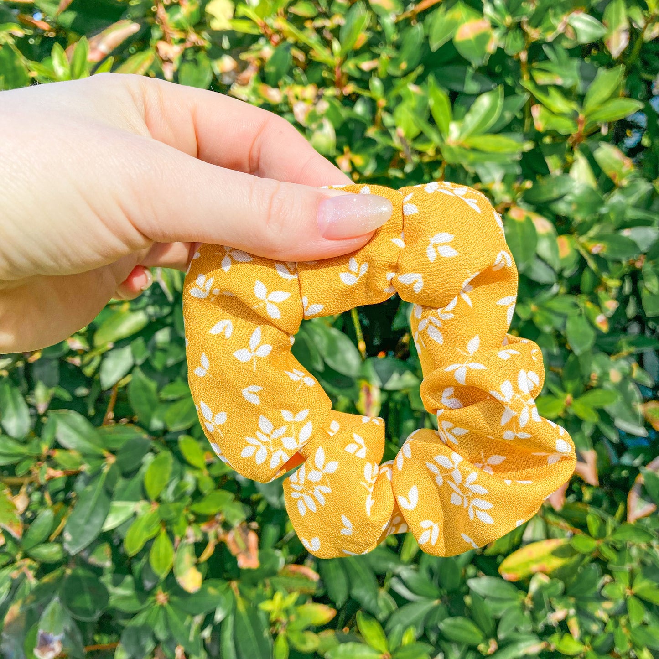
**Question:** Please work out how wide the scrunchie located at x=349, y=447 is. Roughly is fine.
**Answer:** It's about 102 mm across.

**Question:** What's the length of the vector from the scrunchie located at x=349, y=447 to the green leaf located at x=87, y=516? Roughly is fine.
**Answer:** Approximately 117 mm.

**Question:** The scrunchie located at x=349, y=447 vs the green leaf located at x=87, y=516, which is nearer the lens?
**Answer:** The scrunchie, I think.

